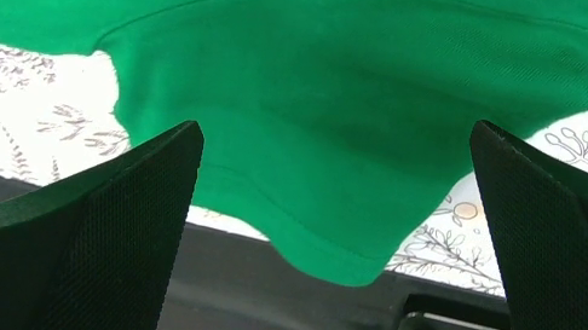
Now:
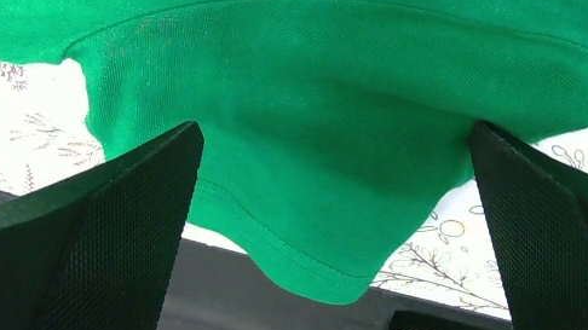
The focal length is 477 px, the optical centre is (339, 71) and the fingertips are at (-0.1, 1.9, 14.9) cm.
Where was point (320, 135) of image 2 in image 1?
[341, 122]
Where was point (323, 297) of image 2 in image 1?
[341, 279]
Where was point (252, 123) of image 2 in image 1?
[275, 111]
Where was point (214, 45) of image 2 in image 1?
[241, 35]
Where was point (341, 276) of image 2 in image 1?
[359, 258]
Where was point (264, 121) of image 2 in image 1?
[287, 108]
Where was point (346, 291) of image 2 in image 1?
[363, 273]
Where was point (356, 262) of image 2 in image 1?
[373, 244]
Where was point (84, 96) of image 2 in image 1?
[113, 86]
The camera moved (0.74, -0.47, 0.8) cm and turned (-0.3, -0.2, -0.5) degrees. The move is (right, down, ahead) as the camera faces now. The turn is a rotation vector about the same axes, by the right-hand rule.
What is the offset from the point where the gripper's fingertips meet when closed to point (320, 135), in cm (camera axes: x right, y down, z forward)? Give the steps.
Match in image 1: (341, 122)
Lens distortion: small
Corrected for the turn = (341, 122) rotated by (0.3, 0.2, 0.5) degrees = (342, 119)
Parallax in x = 342 - 320 = 22 px
Pixels from centre = 342 - 339 = 3 px
Depth = (focal length * move right - pixels from centre * move ahead) / parallax = (477 * 0.74 - 3 * 0.8) / 22 = (352.98 - 2.4) / 22 = 350.58 / 22 = 15.9 cm
Right of the camera = (x - centre x) * depth / focal length = (320 - 339) * 15.9 / 477 = -0.6 cm
Down from the camera = (y - centre y) * depth / focal length = (135 - 71) * 15.9 / 477 = 2.1 cm
From the fingertips = (right, down, depth) - fingertips = (-0.6, 2.1, 15.9) - (-0.1, 1.9, 14.9) = (-0.5, 0.2, 1.0) cm
If I closed now, would that point be between the fingertips? maybe
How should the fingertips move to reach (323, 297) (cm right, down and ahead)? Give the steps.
Match in image 1: (341, 279)
Lens distortion: small
Corrected for the turn = (341, 279) rotated by (0.3, 0.2, 0.5) degrees = (341, 276)
Parallax in y = 276 - 297 = -21 px
Pixels from centre = 276 - 71 = 205 px
Depth = (focal length * move down - pixels from centre * move ahead) / parallax = (477 * (-0.47) - 205 * 0.8) / (-21) = (-224.19 - 164) / (-21) = -388.19 / (-21) = 18.5 cm
Right of the camera = (x - centre x) * depth / focal length = (323 - 339) * 18.5 / 477 = -0.6 cm
Down from the camera = (y - centre y) * depth / focal length = (297 - 71) * 18.5 / 477 = 8.8 cm
From the fingertips = (right, down, depth) - fingertips = (-0.6, 8.8, 18.5) - (-0.1, 1.9, 14.9) = (-0.5, 6.9, 3.6) cm
If I closed now, would that point be between the fingertips? no
